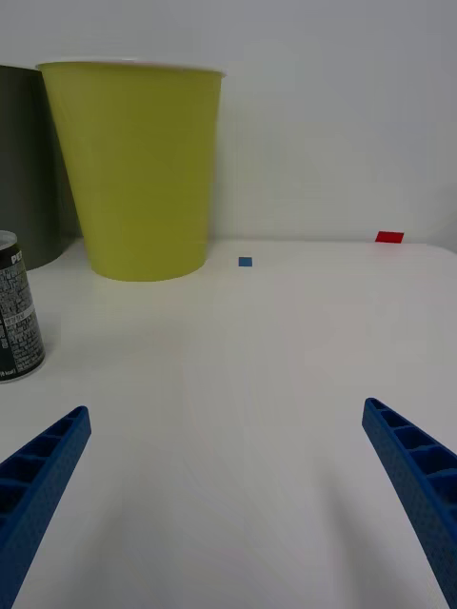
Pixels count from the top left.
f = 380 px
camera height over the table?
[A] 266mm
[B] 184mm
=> B
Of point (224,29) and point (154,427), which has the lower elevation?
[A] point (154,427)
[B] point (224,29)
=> A
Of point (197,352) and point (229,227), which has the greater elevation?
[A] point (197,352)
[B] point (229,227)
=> B
